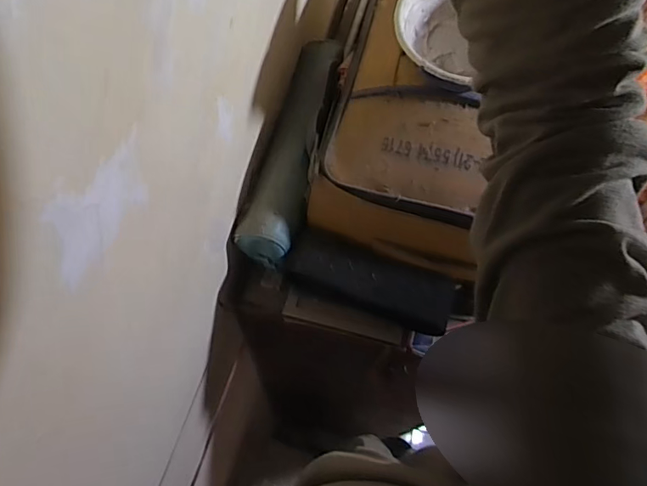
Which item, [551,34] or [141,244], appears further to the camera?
[141,244]

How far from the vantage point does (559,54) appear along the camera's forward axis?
20.8cm

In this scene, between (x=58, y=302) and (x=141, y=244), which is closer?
(x=58, y=302)

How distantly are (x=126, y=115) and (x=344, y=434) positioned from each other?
162.9cm

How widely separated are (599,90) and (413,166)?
0.480 m

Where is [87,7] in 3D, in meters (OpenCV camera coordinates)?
(-0.153, -0.153, 0.316)

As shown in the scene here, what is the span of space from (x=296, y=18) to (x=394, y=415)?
1.241 metres

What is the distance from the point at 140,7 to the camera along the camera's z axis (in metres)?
0.369

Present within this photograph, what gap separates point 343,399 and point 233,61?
1.397 m

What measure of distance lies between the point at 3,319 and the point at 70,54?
176 mm

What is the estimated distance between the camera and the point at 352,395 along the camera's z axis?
5.580 feet

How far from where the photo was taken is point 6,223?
0.292m

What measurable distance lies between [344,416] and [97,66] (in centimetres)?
162.2

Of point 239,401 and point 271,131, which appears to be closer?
point 271,131

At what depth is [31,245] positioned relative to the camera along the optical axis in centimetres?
32.1

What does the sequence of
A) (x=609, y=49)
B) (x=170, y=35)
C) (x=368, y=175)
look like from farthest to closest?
(x=368, y=175), (x=170, y=35), (x=609, y=49)

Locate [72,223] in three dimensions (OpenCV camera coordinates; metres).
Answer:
(-0.185, -0.015, 0.358)

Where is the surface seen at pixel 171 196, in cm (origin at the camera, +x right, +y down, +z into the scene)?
(-16.3, -5.0, 52.3)

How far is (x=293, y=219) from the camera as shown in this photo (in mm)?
773

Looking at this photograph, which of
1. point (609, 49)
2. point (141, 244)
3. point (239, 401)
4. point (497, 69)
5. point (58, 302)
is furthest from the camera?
point (239, 401)

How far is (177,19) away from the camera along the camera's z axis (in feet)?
1.391

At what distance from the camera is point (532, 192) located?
0.734 ft

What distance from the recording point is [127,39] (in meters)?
0.366
